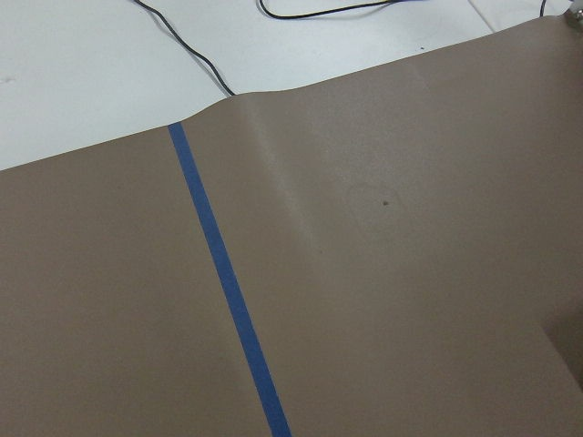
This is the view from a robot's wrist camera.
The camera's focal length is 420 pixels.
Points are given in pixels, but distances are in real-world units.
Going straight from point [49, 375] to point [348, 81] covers 29.3cm.
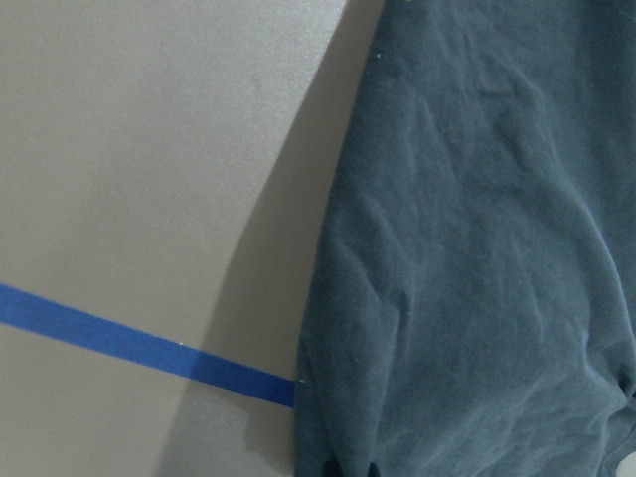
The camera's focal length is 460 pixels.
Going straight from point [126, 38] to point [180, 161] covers 3.6cm.
